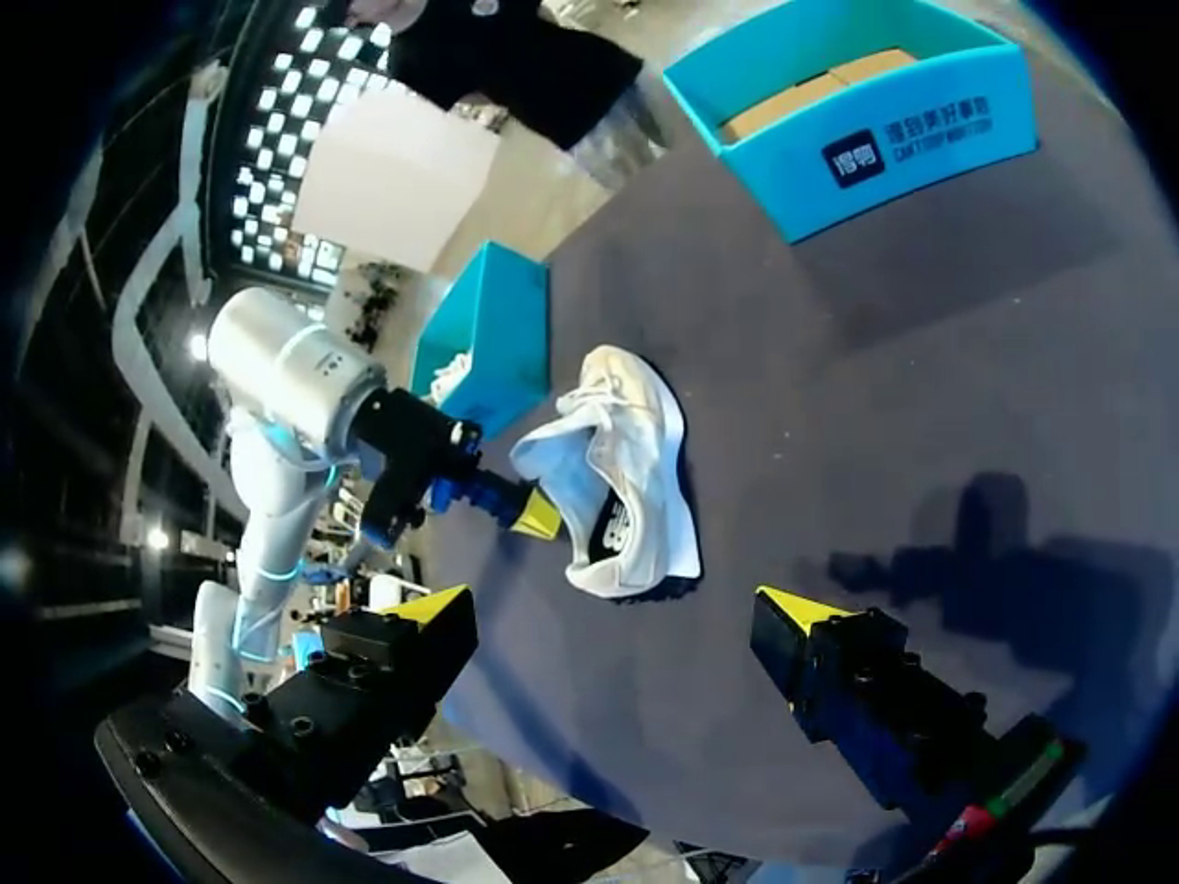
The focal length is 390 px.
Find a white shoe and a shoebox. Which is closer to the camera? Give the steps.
White shoe: at (603, 461), depth ≈ 33.5 cm
Shoebox: at (489, 317), depth ≈ 55.9 cm
Depths: 33.5 < 55.9
Closer to the camera: white shoe
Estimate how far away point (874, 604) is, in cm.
23.7
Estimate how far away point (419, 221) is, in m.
4.611
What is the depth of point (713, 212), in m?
0.420
